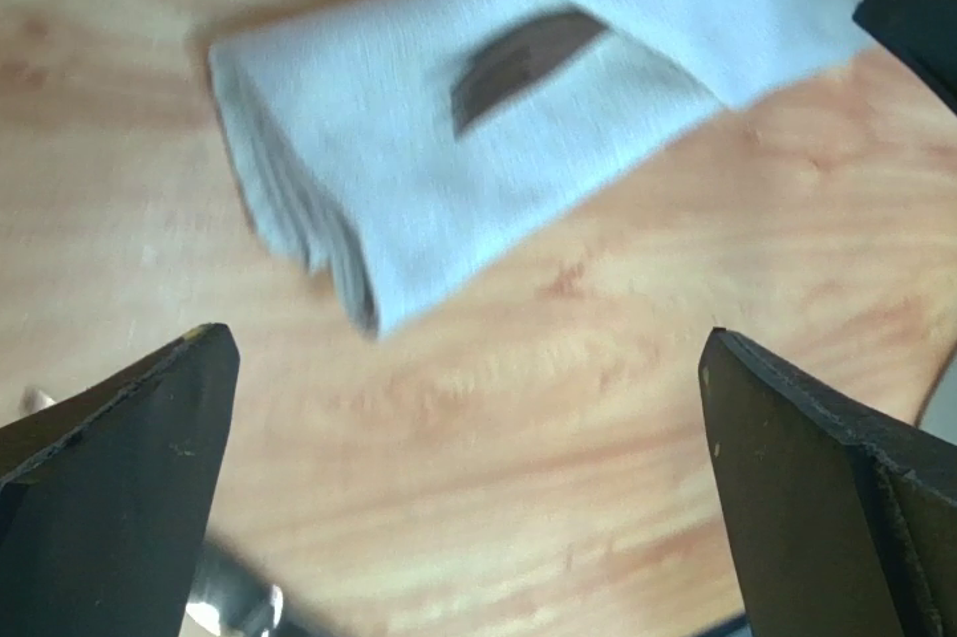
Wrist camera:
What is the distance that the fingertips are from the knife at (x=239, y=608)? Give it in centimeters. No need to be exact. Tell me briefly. My estimate: 18 cm.
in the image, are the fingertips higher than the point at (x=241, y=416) Yes.
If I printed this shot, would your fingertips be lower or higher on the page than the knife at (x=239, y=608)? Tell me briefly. In the shot, the fingertips appear higher than the knife at (x=239, y=608).
